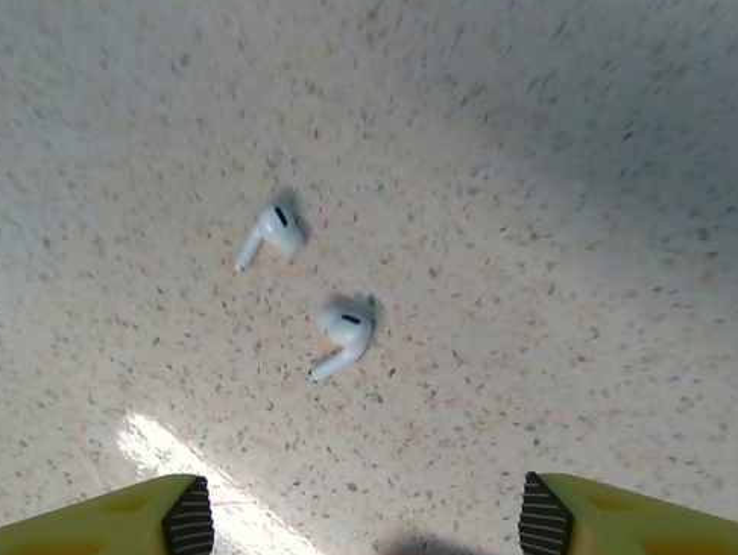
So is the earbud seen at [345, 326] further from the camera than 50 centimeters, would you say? No
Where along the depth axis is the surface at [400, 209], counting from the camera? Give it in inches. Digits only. 9.4
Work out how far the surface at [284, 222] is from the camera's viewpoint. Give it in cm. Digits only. 23.6
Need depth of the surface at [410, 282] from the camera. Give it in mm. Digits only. 236
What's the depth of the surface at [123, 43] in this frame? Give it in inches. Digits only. 10.6
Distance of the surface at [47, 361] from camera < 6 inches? No
